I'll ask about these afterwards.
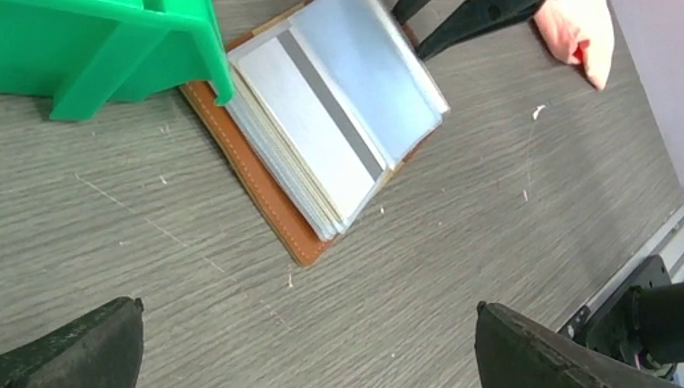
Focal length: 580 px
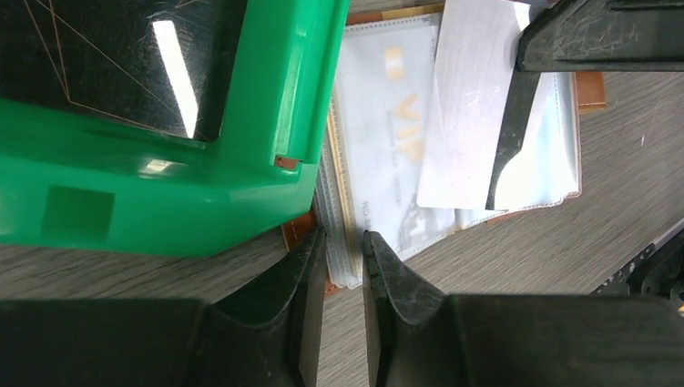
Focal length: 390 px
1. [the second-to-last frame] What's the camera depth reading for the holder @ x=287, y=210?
26.4 centimeters
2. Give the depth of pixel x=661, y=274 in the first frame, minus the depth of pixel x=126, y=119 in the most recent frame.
44.5 centimeters
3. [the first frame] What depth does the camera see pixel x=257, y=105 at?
25.2 centimeters
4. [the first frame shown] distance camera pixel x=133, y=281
21.0 centimeters
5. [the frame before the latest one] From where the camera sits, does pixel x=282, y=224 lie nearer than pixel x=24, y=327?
nope
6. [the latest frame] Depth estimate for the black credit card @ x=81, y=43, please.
9.0 centimeters
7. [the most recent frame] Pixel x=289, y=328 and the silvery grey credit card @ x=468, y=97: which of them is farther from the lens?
the silvery grey credit card @ x=468, y=97
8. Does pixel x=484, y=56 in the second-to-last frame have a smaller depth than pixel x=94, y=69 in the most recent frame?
nope
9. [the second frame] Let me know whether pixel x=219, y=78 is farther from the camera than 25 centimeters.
nope
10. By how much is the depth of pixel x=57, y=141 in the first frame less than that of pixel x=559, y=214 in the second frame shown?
3.8 centimeters
